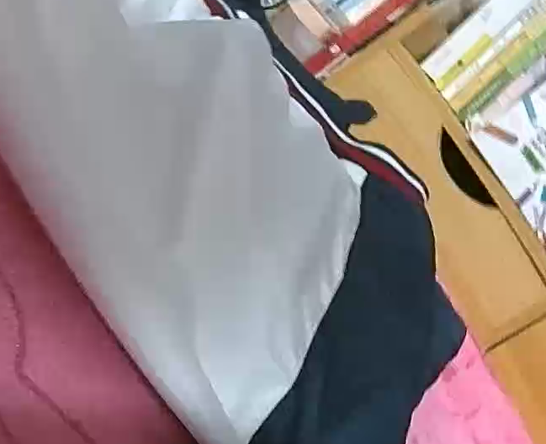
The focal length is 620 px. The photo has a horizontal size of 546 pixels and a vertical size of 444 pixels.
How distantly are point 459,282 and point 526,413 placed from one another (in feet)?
0.373

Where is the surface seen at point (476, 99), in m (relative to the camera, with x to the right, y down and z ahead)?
(0.178, -0.111, 0.531)

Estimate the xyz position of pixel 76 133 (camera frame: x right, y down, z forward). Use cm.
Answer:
(-5.0, -2.4, 15.9)

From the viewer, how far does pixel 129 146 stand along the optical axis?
0.171 metres

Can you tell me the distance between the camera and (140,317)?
153 millimetres

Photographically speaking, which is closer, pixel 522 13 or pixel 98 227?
pixel 98 227

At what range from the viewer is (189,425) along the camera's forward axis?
14.6cm

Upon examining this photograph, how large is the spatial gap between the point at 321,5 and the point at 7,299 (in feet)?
1.526

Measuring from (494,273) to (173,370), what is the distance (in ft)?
1.191

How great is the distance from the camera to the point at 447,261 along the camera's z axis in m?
0.470

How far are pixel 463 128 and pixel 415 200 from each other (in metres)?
0.163

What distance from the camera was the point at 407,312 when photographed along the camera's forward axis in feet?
0.882

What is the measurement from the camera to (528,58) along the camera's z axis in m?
0.511

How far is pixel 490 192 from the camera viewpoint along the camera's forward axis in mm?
460

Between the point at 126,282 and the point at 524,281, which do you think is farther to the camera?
the point at 524,281

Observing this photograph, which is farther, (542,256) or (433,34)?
(433,34)

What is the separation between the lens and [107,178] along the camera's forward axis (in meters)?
0.160
